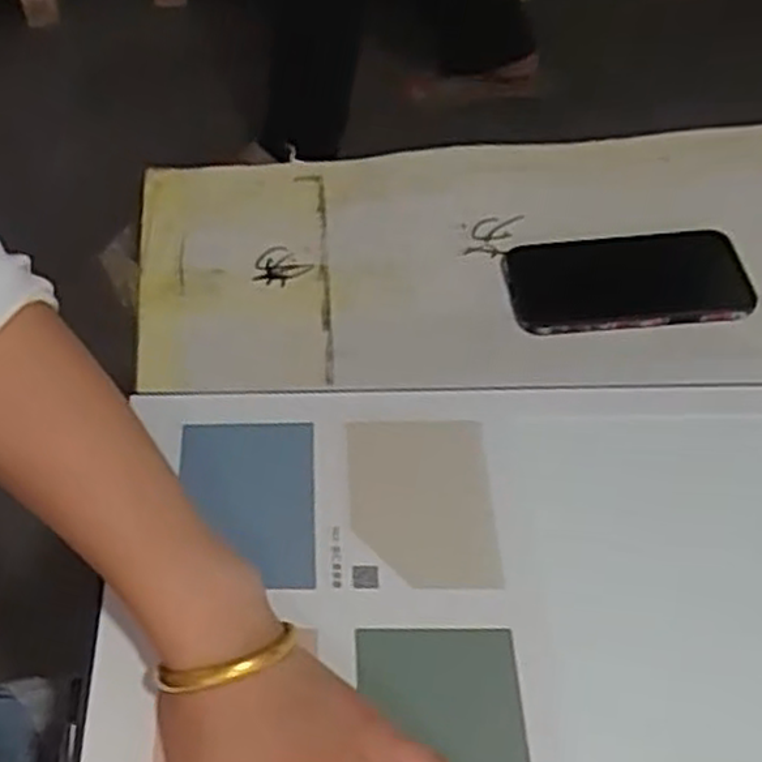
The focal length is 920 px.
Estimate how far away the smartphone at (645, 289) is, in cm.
61.0
